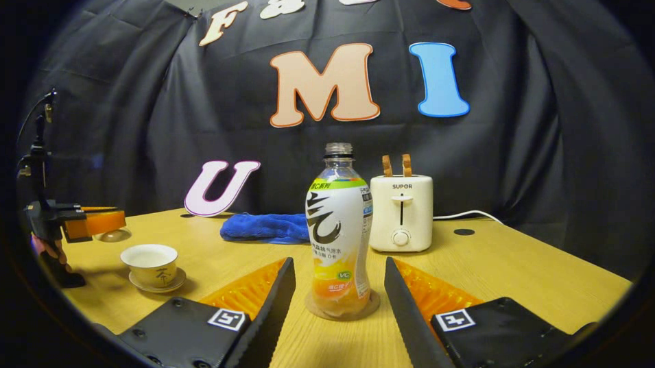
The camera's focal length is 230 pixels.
Operator: Need to know the nearer one: pixel x=252, y=280 or pixel x=495, y=266.
(a) pixel x=252, y=280
(b) pixel x=495, y=266
Robot: a
Operator: Estimate the extra distance from the camera to pixel x=253, y=190 compared with pixel x=478, y=137.
(a) 30.0 cm
(b) 17.3 cm
(c) 10.0 cm
Robot: a
Operator: What's nearer the camera in this picture, pixel x=358, y=131 or pixel x=261, y=257?
(a) pixel x=261, y=257
(b) pixel x=358, y=131
Robot: a
Operator: Quick one: depth of pixel x=383, y=80?
(a) 218.9 cm
(b) 33.3 cm
(c) 116.9 cm
(d) 62.4 cm
Robot: d
Operator: Find the real distance, not the image one, between pixel x=253, y=190 and pixel x=478, y=137.
(a) 225.9 cm
(b) 81.6 cm
(c) 135.7 cm
(d) 375.8 cm
Robot: b
